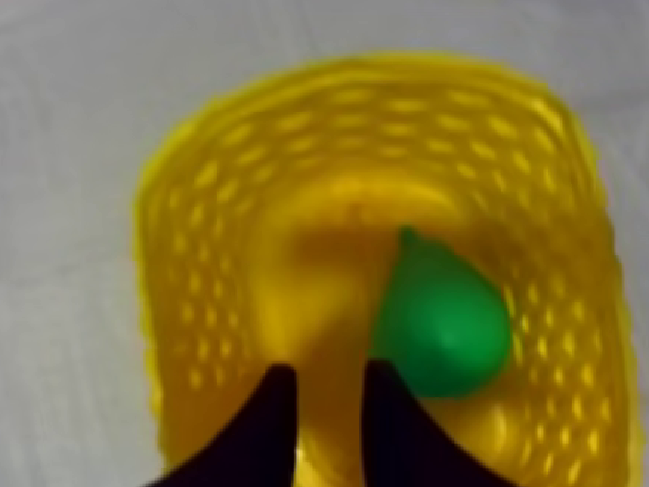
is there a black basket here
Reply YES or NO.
NO

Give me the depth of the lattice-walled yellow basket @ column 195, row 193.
23.1 cm

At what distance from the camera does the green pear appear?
24.1 cm

